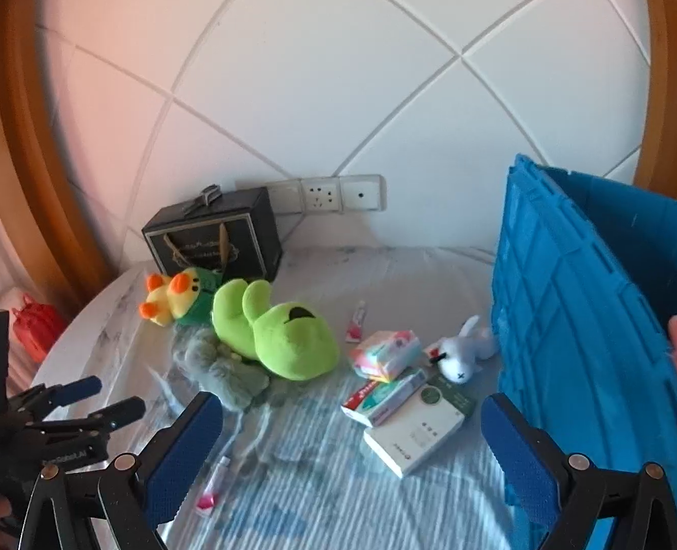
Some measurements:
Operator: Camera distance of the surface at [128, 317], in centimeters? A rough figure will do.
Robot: 61cm or so.
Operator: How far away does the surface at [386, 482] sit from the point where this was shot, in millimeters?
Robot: I'd say 310mm.
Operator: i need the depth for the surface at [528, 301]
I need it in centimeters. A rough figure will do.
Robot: Approximately 25cm.
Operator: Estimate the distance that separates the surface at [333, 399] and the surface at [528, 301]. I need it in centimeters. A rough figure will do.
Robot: About 29cm apart.
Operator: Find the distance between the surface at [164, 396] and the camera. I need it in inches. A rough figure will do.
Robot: 17in.
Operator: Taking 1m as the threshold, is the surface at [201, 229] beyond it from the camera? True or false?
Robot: false
